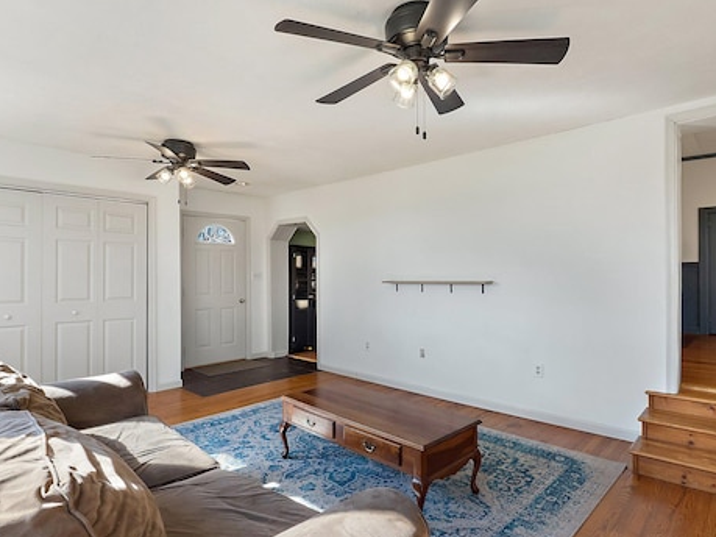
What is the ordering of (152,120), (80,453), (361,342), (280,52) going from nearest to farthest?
1. (80,453)
2. (280,52)
3. (152,120)
4. (361,342)

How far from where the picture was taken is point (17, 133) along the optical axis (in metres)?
4.02

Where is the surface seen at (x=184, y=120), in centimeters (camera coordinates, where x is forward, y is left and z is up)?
(365, 144, 122)

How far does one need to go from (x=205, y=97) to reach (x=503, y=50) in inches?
86.2

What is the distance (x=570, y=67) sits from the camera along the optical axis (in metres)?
2.67

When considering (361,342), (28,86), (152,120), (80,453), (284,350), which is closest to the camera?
(80,453)

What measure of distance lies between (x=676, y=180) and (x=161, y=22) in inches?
144

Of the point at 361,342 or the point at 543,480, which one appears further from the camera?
the point at 361,342

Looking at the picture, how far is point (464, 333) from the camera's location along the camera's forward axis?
4509 millimetres

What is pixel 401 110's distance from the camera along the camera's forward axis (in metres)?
3.42

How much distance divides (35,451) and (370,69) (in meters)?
2.52

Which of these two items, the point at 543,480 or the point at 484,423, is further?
the point at 484,423

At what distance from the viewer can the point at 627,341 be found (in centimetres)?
342

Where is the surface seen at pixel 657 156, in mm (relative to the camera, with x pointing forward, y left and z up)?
(3280, -2331, 861)

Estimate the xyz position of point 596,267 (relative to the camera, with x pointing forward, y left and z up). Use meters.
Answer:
(3.60, -2.05, 0.00)

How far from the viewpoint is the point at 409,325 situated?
16.6ft

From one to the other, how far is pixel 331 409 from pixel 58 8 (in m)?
2.65

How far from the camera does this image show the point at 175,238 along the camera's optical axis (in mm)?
5263

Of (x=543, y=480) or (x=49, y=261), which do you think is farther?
(x=49, y=261)

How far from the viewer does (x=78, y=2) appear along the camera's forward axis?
2.11 m

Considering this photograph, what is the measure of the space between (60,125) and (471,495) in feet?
14.2

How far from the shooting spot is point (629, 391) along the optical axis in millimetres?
3399

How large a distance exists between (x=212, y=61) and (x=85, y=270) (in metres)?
3.12
